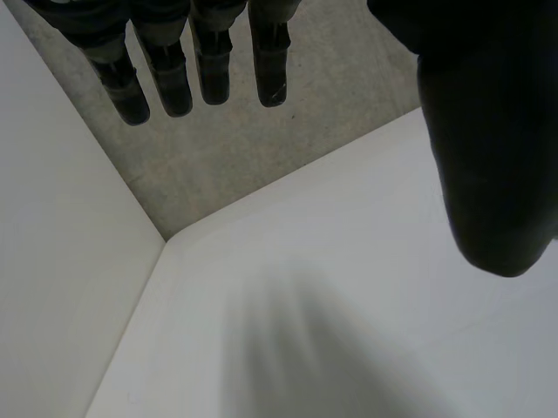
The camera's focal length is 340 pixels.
depth of the spot at 401,145
Give it in cm. Just the number.
54.5
Which is the more faraway one, the spot at 60,177 or the spot at 64,324?
spot at 60,177
Please report the distance between the lens and the spot at 71,393. Give it in cm. Just the number.
31.8
the spot at 260,126 vs the spot at 274,293, which is further away
spot at 260,126
Depth reading at the spot at 80,369, in cm? Just the number.
34.1
Give me the direct distance from the spot at 80,369 to the spot at 401,145. Give it in cm. Just the number.
51.7
